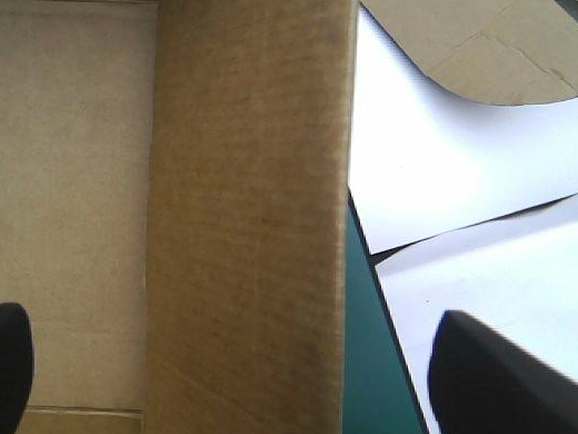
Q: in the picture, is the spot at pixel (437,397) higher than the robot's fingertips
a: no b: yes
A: a
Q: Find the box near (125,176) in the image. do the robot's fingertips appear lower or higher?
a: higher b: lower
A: b
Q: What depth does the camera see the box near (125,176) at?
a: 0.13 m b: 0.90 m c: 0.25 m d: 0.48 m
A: c
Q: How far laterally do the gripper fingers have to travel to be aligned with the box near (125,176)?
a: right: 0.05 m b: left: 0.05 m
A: b
